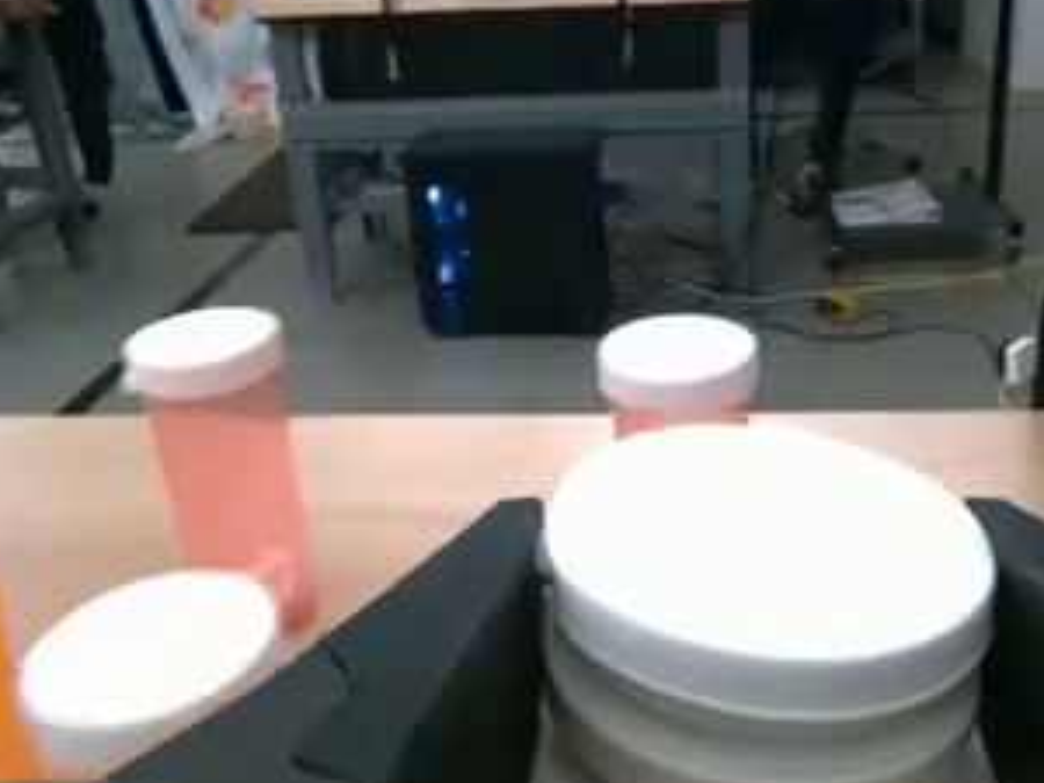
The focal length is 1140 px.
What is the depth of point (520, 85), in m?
3.04
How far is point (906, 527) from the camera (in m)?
0.10
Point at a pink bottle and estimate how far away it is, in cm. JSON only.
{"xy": [203, 360], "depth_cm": 20.2}
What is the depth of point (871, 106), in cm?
416.6
